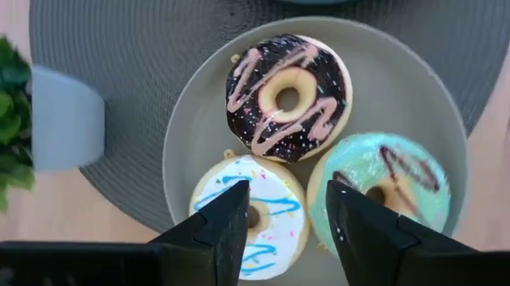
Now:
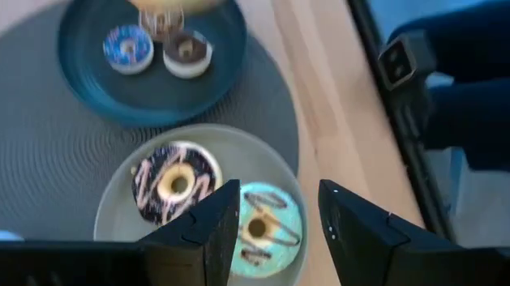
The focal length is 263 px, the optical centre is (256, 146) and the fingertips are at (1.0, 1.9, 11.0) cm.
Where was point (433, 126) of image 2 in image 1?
out of view
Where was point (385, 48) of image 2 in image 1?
out of view
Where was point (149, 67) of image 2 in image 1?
out of view
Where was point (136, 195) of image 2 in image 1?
[230, 93]
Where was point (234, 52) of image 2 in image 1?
out of view
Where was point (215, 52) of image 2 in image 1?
out of view
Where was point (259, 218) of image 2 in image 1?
[386, 188]
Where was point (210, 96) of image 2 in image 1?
out of view
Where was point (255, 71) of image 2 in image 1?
out of view
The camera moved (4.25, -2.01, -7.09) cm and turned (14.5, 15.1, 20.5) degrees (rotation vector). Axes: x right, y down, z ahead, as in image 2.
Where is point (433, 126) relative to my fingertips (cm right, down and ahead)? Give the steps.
In image 1: out of view, so can't triangulate
Depth ≈ 28.1 cm
Right of the camera = (x - centre x) × depth / focal length = (433 - 256) × 28.1 / 263 = 18.9 cm
Down from the camera = (y - centre y) × depth / focal length = (126 - 146) × 28.1 / 263 = -2.1 cm
Offset = (right, down, depth) - fingertips = (18.9, -2.1, 28.1) - (1.0, 1.9, 11.0) = (17.9, -4.0, 17.1) cm
Between the fingers? no
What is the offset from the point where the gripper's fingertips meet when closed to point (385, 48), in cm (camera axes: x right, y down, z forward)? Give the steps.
In image 1: out of view, so can't triangulate
Depth ≈ 29.5 cm
Right of the camera ≈ 14.6 cm
Down from the camera ≈ -11.2 cm
Offset = (right, down, depth) - fingertips = (14.6, -11.2, 29.5) - (1.0, 1.9, 11.0) = (13.6, -13.1, 18.5) cm
Between the fingers? no
